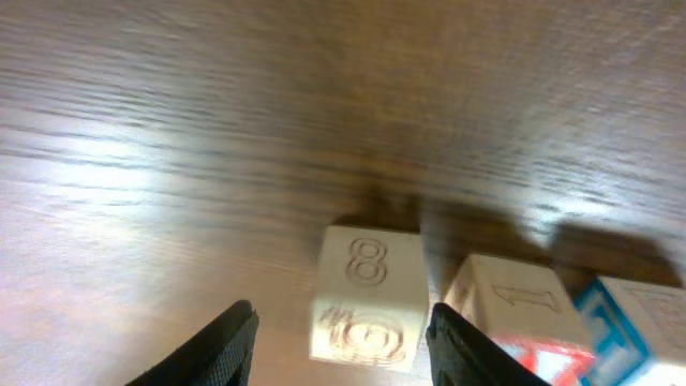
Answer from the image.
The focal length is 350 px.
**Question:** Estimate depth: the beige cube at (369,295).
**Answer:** 9.1 centimetres.

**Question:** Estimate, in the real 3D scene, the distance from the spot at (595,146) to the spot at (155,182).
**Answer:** 12.8 centimetres.

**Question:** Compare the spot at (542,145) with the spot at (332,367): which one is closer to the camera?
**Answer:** The spot at (542,145).

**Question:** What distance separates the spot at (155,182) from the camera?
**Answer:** 11.2 centimetres.

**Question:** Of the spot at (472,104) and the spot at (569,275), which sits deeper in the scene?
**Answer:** The spot at (569,275).

